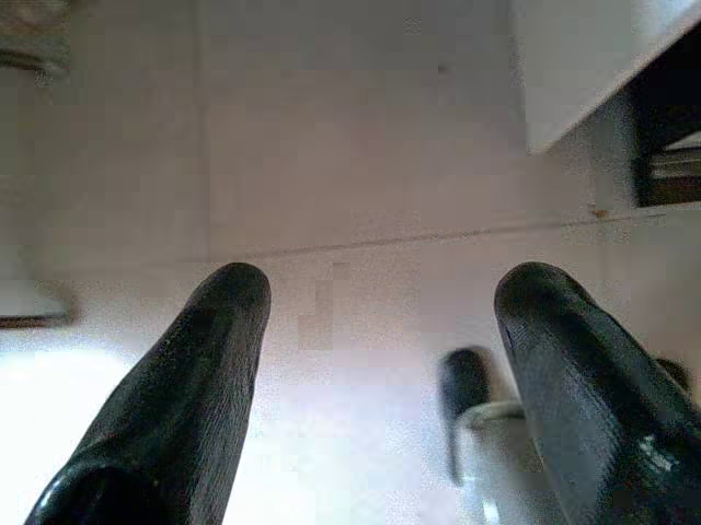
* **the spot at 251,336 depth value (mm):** 87
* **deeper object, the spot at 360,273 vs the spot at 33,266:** spot at 33,266
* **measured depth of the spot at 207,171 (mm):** 722
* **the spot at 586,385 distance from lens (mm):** 65
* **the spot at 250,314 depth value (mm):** 86
